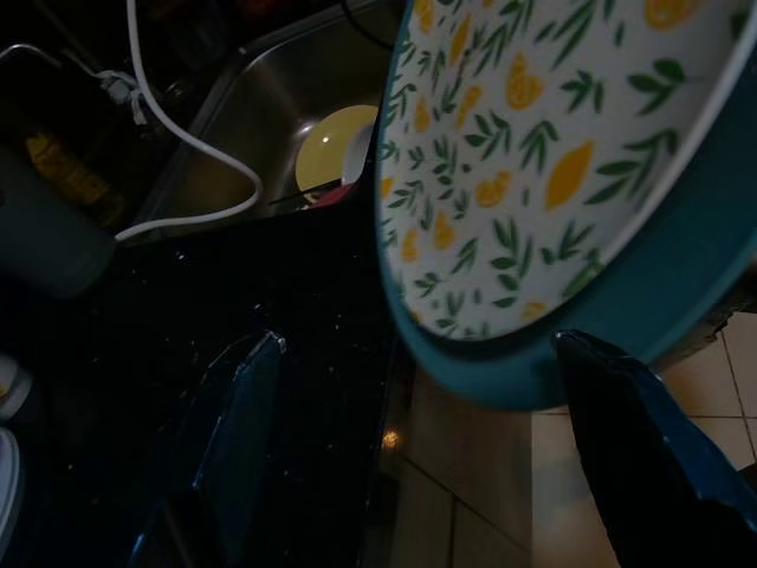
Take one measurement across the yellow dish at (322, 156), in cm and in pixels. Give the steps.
Real span ~ 18.9 cm
Edges: (303, 190), (353, 105)
Apparent span = sqrt((353 - 303)**2 + (190 - 105)**2) = 99 px
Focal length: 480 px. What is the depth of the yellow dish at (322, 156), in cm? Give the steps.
Depth = focal length * real span / apparent span = 480 * 18.9 / 99 = 91.6 cm
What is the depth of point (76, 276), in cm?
58.4
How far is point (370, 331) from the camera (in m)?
0.36
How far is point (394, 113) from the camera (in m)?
0.26
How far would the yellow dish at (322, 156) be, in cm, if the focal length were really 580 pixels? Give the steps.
Depth = focal length * real span / apparent span = 580 * 18.9 / 99 = 110.7 cm
